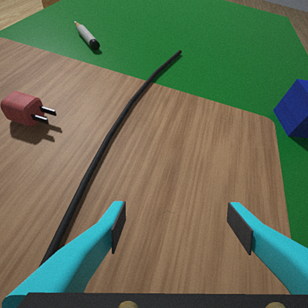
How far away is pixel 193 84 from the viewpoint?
0.289m

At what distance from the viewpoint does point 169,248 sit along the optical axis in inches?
5.86

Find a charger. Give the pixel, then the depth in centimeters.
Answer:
(25, 109), 18.5 centimeters

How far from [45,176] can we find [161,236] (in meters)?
0.108

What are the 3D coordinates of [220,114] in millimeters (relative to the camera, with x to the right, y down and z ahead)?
(85, -51, 253)

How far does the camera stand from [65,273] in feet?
0.199

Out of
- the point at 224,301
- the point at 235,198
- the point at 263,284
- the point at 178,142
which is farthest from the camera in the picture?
the point at 178,142

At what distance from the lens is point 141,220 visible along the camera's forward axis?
0.158m

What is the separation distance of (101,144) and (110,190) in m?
0.048

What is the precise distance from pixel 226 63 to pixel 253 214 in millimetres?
273

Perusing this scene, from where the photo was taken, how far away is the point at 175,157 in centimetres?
20.2

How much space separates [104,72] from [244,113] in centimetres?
19.7

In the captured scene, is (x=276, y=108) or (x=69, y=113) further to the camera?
(x=276, y=108)

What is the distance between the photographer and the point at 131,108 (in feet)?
0.782

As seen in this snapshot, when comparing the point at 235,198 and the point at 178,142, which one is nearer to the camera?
the point at 235,198

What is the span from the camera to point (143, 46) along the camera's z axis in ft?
1.114

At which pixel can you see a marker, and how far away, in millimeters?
(87, 36), 306 millimeters

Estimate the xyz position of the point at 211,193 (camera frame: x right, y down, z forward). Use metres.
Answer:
(0.053, 0.036, 0.181)

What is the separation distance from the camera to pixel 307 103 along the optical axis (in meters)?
0.220
